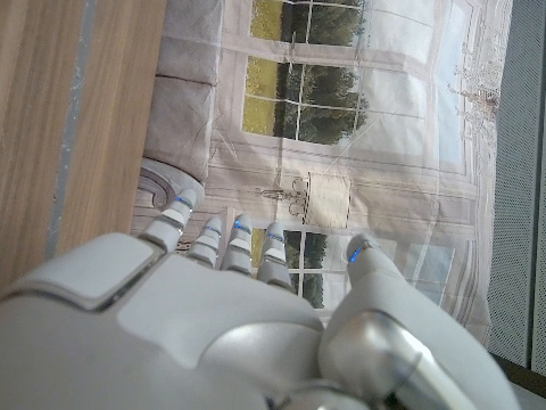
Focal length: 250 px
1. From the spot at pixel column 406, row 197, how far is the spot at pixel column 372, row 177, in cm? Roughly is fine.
9 cm
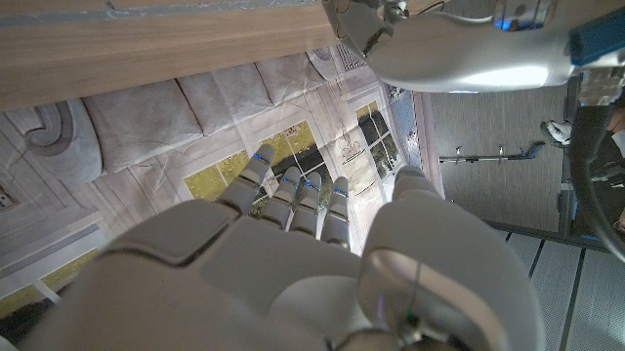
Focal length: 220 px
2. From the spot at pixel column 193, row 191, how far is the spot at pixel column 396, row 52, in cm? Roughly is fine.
50 cm
